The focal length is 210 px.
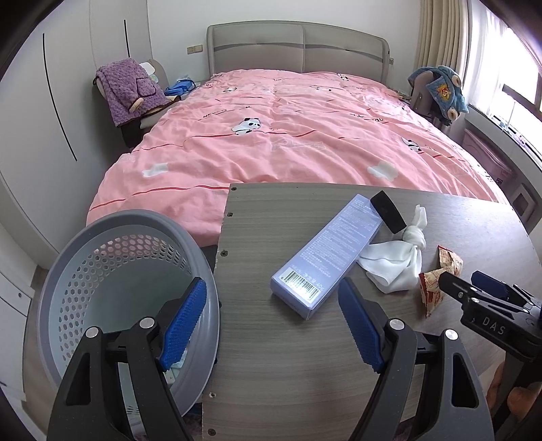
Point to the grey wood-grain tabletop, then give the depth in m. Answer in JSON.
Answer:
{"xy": [271, 366], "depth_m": 0.150}

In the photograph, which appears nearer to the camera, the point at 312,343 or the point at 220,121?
the point at 312,343

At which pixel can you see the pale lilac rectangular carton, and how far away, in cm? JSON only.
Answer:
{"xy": [325, 251], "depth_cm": 18.4}

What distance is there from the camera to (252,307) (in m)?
0.184

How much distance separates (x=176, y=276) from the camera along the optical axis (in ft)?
0.962

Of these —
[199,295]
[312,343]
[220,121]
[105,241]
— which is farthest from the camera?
[220,121]

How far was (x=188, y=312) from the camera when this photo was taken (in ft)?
0.299

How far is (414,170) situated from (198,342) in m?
0.588

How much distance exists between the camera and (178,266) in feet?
0.886

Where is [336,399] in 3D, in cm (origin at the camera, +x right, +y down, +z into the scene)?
(5.5, 14.1, 12.8)

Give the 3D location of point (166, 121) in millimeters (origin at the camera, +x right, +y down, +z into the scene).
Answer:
(-440, -460, 702)

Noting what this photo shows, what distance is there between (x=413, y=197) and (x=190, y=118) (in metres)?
0.784

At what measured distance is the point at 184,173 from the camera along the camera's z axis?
1.412ft

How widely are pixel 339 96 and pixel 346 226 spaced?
41.01 inches

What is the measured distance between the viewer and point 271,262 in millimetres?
215

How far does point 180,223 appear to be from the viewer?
0.372 meters

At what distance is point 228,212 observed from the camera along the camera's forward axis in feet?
0.850

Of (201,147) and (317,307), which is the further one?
(201,147)

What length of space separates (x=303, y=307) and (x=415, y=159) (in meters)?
0.560
